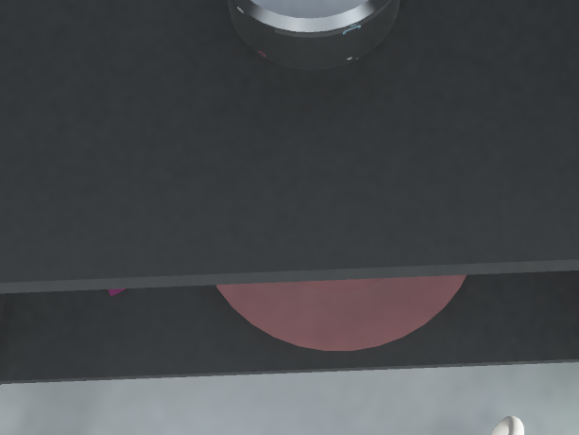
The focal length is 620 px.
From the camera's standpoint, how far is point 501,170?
0.890 feet

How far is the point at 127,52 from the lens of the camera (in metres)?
0.312

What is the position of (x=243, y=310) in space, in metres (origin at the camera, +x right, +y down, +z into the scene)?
(-0.037, 0.076, 0.504)

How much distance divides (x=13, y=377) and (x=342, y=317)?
272 mm

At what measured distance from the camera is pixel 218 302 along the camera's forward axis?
526mm

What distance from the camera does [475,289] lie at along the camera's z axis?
1.678 ft

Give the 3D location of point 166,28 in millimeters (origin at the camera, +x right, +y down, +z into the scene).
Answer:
(-62, -95, 316)

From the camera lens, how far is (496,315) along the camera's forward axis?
0.502 meters

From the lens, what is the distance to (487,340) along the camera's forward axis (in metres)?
0.494

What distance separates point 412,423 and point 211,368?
16.8 centimetres

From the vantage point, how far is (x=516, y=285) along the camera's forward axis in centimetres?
51.0

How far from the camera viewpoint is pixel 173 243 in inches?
10.63

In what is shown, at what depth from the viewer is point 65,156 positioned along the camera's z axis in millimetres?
291

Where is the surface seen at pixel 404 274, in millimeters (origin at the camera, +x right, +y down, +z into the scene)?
(51, 25, 268)
